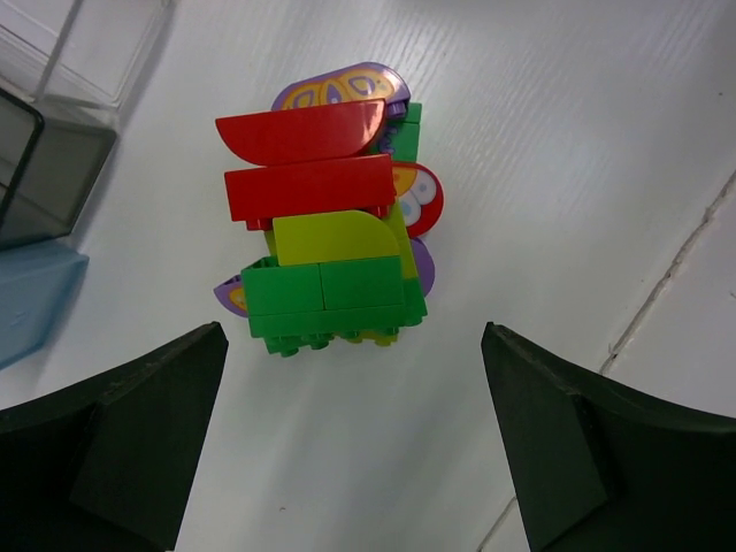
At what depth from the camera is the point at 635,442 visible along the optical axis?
6.4 centimetres

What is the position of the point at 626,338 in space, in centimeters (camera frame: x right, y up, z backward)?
(15.4, -3.8, -27.1)

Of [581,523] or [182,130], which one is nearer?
[581,523]

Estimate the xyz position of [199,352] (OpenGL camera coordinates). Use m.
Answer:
(-0.050, -0.022, -0.129)

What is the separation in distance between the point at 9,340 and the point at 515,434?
275 millimetres

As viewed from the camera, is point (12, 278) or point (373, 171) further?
point (12, 278)

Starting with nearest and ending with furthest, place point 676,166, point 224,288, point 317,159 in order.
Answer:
point 317,159 < point 224,288 < point 676,166

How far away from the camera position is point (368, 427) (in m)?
0.29

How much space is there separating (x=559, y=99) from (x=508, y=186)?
53 millimetres

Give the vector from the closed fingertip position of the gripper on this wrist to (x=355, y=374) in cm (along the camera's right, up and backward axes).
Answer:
(-0.4, -4.3, -13.5)

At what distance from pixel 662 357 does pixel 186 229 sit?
29.7cm

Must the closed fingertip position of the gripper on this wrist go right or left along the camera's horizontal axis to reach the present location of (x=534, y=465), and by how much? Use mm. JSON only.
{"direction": "right", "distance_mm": 45}

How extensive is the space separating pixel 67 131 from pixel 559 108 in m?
0.25

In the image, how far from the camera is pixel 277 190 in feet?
0.55

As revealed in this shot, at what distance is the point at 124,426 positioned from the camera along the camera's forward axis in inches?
3.54

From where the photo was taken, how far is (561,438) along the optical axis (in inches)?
3.51

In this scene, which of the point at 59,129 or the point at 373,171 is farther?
the point at 59,129

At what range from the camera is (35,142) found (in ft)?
0.66

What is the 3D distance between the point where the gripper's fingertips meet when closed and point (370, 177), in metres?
0.06

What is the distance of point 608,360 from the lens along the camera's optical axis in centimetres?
27.5

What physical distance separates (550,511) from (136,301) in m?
0.26

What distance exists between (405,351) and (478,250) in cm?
7.6

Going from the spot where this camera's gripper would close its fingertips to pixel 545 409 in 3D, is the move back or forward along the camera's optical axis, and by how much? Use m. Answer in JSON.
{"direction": "back", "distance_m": 0.052}

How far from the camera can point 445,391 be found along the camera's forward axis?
0.933 feet

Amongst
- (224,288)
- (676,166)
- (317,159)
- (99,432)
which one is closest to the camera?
(99,432)

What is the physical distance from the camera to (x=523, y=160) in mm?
253

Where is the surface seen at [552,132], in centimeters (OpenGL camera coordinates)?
(10.0, 8.0, -25.0)
